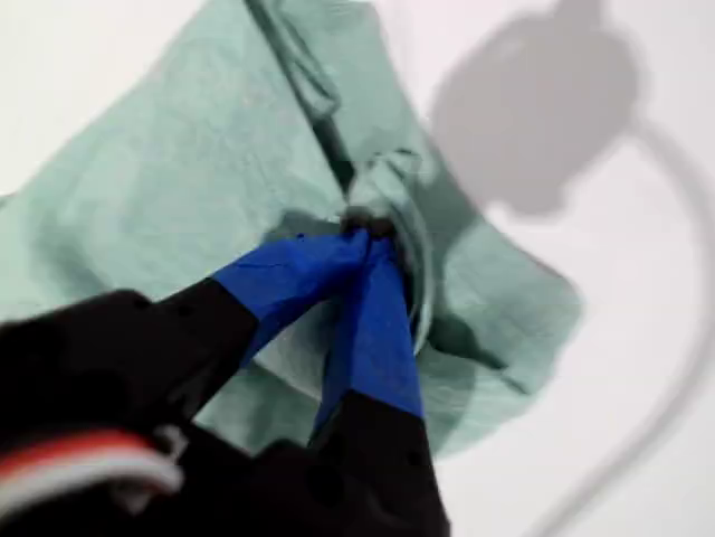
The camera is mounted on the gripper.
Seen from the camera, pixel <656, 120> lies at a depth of 17.2 centimeters.
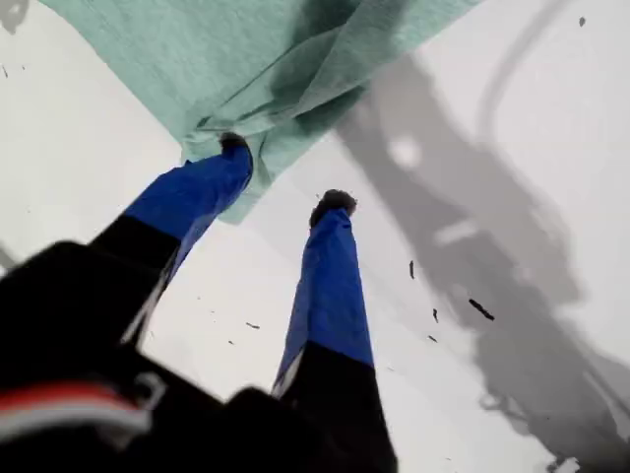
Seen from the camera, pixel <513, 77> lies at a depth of 18.8 centimeters.
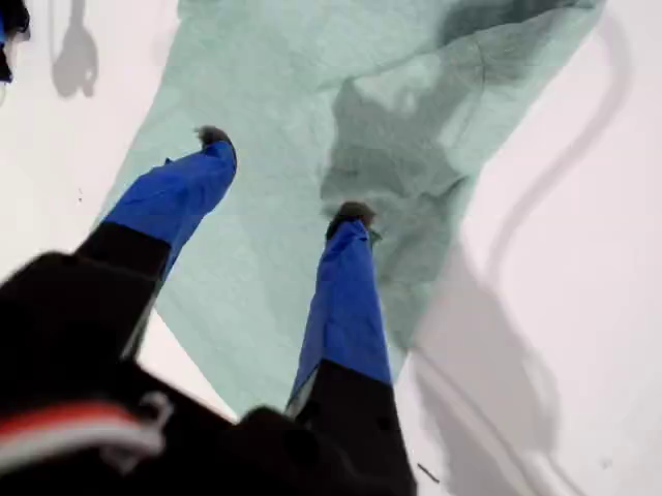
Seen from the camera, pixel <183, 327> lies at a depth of 39.6 centimeters.
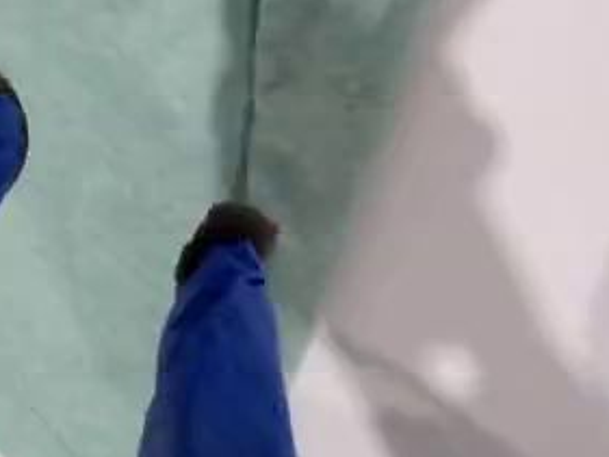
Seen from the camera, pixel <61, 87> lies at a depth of 31.4 centimeters.
